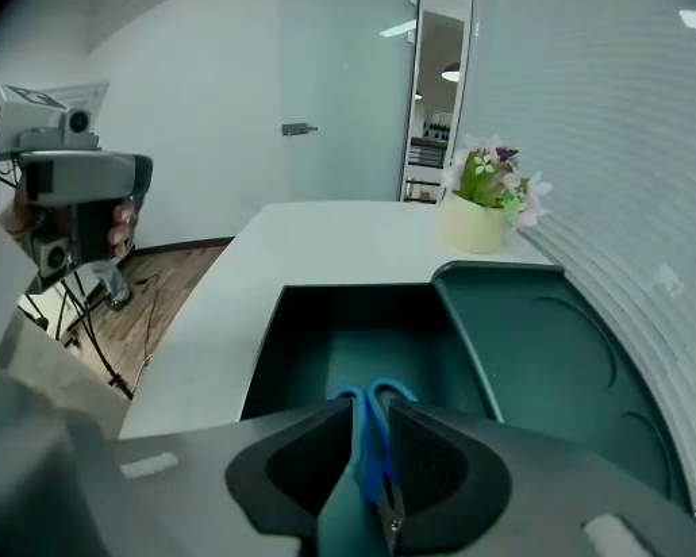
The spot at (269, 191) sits 153.9 centimeters from the camera.
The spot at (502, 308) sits 12.2 centimeters from the camera.
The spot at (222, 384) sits 15.4 centimeters from the camera.
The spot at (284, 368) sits 14.8 centimeters from the camera.
